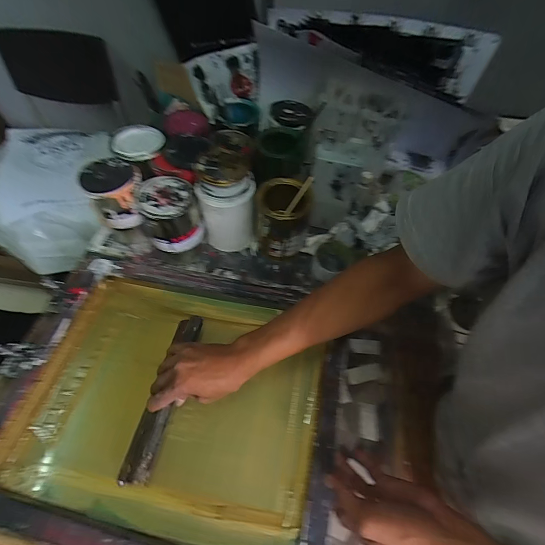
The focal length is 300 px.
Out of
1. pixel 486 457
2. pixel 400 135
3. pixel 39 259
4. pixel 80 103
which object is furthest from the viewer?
pixel 80 103

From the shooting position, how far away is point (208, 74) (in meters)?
0.736

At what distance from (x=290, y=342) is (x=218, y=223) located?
1.031 ft

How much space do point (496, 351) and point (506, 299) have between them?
0.049 m

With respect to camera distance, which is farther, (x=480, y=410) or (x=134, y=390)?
(x=134, y=390)

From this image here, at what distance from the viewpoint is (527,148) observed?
0.706ft

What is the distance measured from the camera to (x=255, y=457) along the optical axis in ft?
1.434

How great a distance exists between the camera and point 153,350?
1.799 ft

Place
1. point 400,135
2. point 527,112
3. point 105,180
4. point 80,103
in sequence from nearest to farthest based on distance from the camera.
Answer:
point 105,180 < point 400,135 < point 527,112 < point 80,103

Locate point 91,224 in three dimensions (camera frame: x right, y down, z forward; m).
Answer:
(-0.499, -0.133, 0.836)

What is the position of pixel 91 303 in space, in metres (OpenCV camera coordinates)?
(-0.342, 0.058, 0.573)

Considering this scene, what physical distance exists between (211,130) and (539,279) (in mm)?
648

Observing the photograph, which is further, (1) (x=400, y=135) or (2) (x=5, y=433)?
(1) (x=400, y=135)

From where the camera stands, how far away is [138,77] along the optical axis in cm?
72.4

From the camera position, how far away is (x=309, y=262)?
0.660 meters

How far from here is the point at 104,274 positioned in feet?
1.962

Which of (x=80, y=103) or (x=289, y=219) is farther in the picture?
(x=80, y=103)

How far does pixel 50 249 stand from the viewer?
0.917 metres

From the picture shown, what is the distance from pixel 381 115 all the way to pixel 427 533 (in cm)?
68.5

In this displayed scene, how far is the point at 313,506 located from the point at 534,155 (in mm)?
426

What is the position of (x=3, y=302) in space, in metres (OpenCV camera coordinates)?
(-1.393, 0.157, 1.565)

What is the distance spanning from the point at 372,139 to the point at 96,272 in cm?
64.0

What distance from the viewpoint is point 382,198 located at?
2.423 ft
